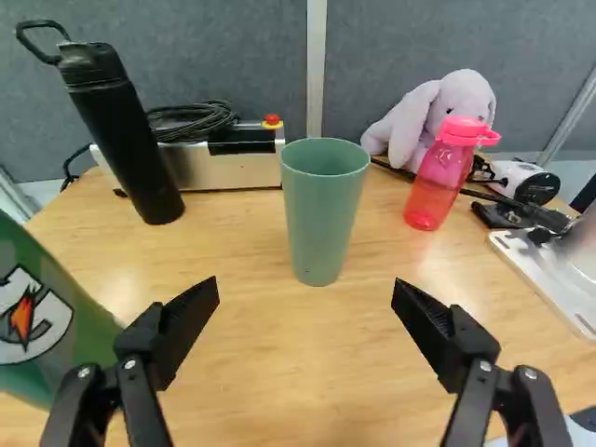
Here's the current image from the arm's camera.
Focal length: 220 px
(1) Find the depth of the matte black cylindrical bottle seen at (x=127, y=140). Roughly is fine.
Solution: 305 millimetres
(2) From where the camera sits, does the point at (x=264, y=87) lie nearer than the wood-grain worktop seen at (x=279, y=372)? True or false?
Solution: false
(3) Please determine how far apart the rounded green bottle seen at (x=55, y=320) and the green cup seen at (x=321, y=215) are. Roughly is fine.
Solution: 203 millimetres
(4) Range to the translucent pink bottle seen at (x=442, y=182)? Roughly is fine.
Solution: 328 millimetres
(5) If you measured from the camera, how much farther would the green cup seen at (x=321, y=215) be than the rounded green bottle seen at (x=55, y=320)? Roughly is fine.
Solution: 80 millimetres
